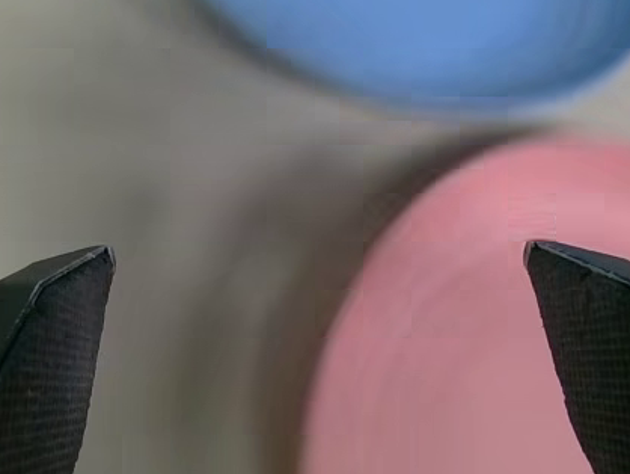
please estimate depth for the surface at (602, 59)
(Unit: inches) 8.1 inches.
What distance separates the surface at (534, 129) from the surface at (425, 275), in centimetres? 7.3 centimetres.
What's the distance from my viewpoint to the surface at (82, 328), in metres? 0.084 metres.
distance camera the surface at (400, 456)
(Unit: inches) 6.1 inches.
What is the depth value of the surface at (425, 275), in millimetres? 174 millimetres.
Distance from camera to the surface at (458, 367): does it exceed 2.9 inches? Yes.
